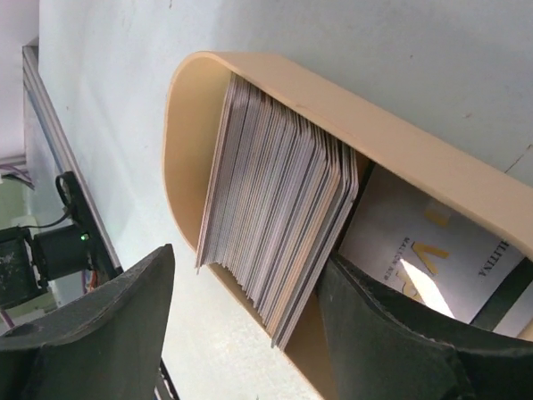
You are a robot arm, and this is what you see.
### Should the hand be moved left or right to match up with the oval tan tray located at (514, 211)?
Right!

